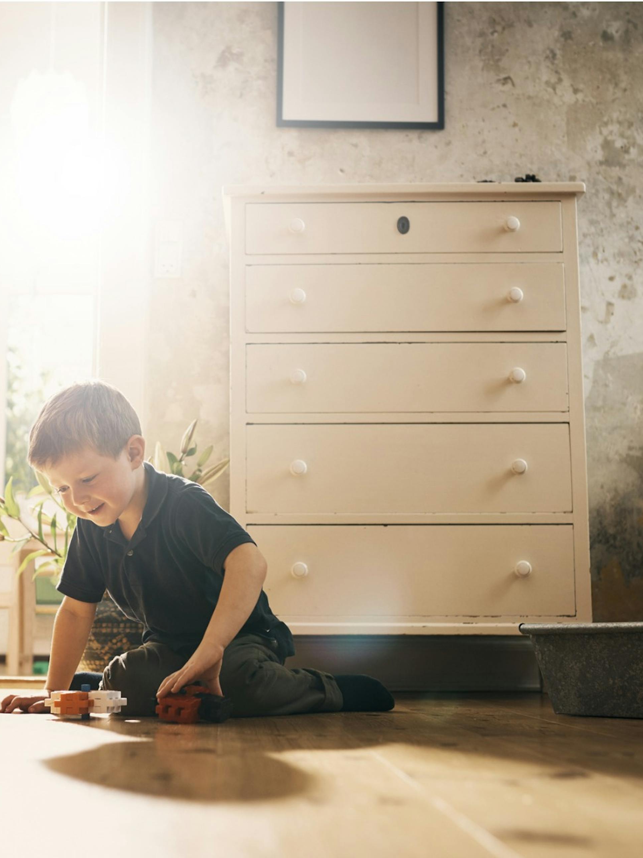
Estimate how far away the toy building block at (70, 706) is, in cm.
136.4
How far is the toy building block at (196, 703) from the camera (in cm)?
129.6
